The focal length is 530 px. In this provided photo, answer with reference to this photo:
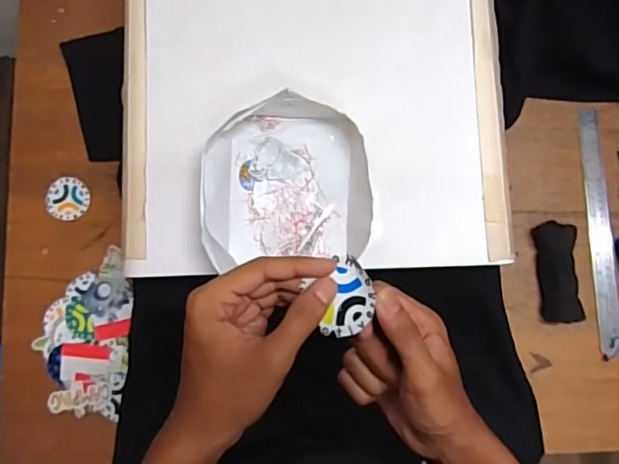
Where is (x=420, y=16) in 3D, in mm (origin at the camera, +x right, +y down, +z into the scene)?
(121, -235, 569)

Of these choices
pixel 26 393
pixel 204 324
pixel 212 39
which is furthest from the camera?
pixel 26 393

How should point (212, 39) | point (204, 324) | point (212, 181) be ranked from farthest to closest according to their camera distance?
point (212, 39), point (212, 181), point (204, 324)

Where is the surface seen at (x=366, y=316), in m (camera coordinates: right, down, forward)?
(0.038, 0.055, 0.359)

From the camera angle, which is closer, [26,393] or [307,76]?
[307,76]

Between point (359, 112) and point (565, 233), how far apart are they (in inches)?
12.83

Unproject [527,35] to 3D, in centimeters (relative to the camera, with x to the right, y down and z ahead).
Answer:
(28.4, -25.6, 67.9)

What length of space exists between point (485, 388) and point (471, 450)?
294mm

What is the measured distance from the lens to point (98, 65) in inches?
28.72

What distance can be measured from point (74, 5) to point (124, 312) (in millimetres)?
440

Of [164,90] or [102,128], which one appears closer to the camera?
[164,90]

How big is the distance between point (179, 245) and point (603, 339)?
1.790 ft

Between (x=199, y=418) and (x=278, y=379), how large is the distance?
0.173 ft

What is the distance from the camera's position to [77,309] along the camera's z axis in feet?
2.27

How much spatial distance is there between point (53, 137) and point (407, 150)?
0.48 m

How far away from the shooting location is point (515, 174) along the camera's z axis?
0.73 meters

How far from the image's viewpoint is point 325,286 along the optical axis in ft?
1.17

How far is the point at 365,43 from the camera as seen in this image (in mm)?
572

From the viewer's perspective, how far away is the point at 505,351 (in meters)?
0.65

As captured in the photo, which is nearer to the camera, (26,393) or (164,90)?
(164,90)

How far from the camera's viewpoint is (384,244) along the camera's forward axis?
53.3cm

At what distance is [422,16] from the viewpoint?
56.9 cm

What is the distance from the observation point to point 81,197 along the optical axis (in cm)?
71.6
